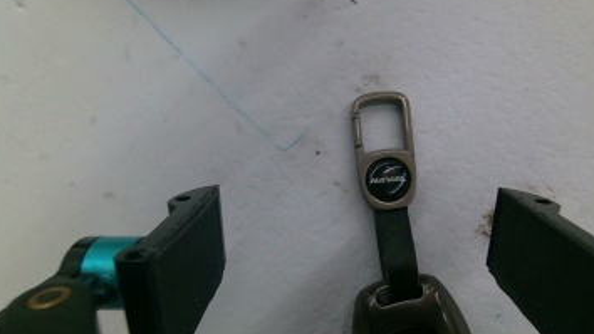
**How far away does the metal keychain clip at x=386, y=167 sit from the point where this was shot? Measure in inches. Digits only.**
5.1

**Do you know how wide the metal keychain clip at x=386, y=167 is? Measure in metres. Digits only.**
0.022

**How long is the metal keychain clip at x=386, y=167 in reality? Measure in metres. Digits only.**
0.043

